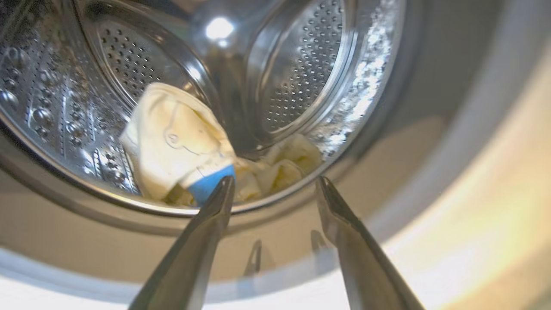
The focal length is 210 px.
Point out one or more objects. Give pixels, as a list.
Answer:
- clothes (172,137)
- washing machine (301,64)

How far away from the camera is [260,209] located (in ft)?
0.62
